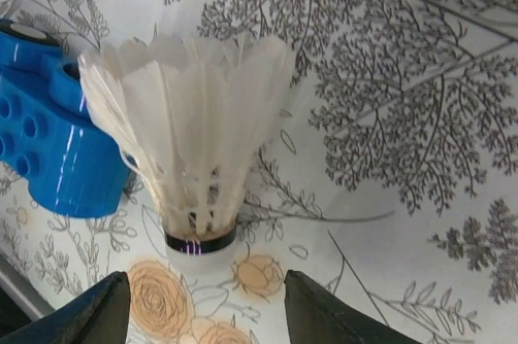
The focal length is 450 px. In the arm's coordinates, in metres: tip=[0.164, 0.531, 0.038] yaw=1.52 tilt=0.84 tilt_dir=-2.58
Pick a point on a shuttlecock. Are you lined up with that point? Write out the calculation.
Shuttlecock: at (184, 93)
Where the gripper would land if lowered straight down: (247, 260)
Gap right in the picture ≈ 0.003 m
Gap up in the picture ≈ 0.059 m
Picture right, in the arm's axes = (cos(yaw), sin(yaw)) = (cos(1.52), sin(1.52)) = (0.051, 0.999)
Picture up, in the arm's axes = (-sin(yaw), cos(yaw)) = (-0.999, 0.051)
Move = gap right × picture right + gap up × picture up = 0.003 × (0.051, 0.999) + 0.059 × (-0.999, 0.051) = (-0.059, 0.006) m
Goal = tip + move = (0.164, 0.531) + (-0.059, 0.006) = (0.105, 0.537) m
Distance to move = √((-0.059)² + 0.006²) = 0.059 m
Lined up (within 0.02 m)? 0.059 ≥ 0.02, so no
